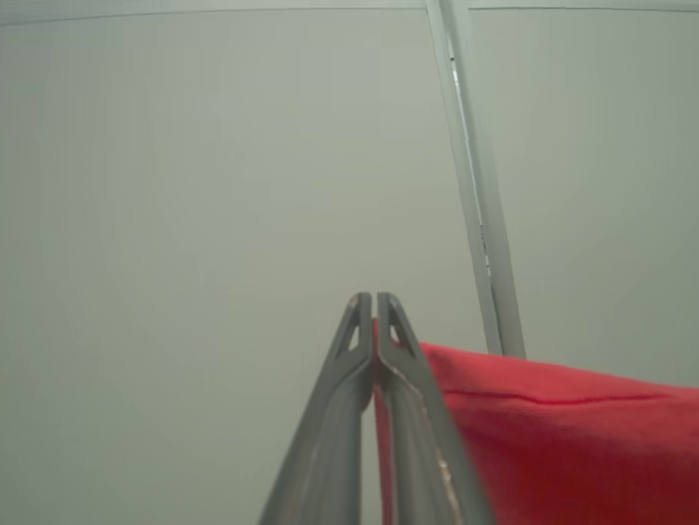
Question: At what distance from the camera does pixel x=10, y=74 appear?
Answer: ~49 cm

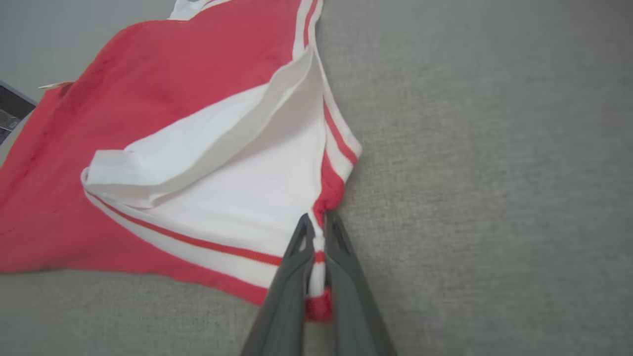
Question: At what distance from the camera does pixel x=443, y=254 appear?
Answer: ~9 cm

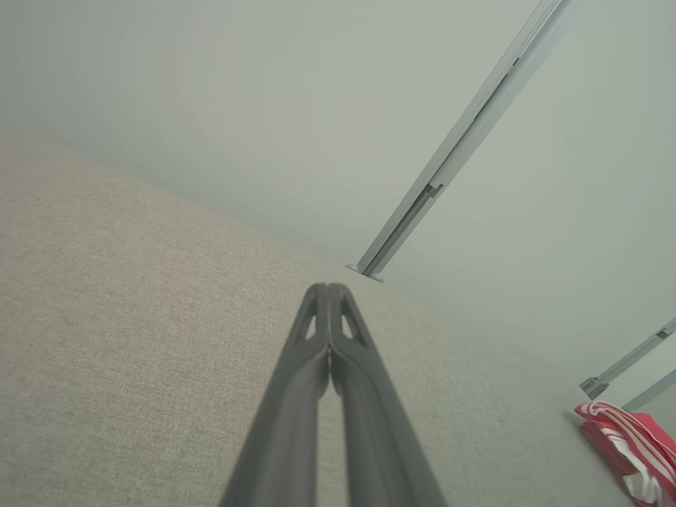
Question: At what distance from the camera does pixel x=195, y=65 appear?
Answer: ~59 cm

